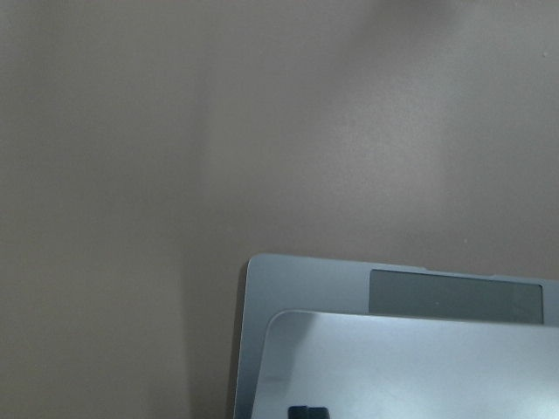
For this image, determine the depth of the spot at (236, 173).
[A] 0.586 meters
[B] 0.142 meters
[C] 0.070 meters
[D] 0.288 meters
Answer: D
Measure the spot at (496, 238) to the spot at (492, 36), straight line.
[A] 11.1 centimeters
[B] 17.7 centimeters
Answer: B
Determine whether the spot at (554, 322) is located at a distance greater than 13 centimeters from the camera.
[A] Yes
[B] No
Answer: A
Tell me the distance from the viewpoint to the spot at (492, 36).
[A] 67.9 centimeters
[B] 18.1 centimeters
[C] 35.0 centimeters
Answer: C
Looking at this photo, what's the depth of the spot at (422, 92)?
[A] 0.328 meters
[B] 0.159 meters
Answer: A
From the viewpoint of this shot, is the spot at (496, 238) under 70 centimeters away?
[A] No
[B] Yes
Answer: B
